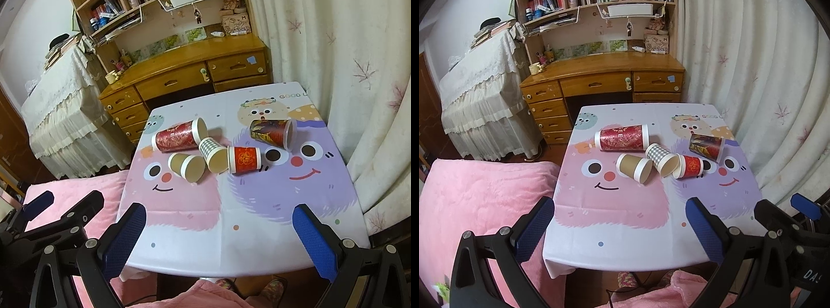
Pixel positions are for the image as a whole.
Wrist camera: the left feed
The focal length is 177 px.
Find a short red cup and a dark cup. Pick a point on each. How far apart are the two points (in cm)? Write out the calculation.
Short red cup: pixel (244, 160), depth ~ 48.3 cm
Dark cup: pixel (271, 132), depth ~ 50.4 cm
Gap in the image plane ~ 11.8 cm
Depth gap = 50.4 - 48.3 = 2.1 cm
Straight-line distance = sqrt(gap in the image plane**2 + depth gap**2) = sqrt(11.8**2 + 2.1**2) = 12.0 cm
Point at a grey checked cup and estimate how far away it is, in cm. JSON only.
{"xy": [213, 152], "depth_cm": 49.1}
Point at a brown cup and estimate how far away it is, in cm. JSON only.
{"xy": [186, 167], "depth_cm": 49.0}
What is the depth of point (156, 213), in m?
0.486
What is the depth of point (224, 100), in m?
0.753
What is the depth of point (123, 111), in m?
1.510
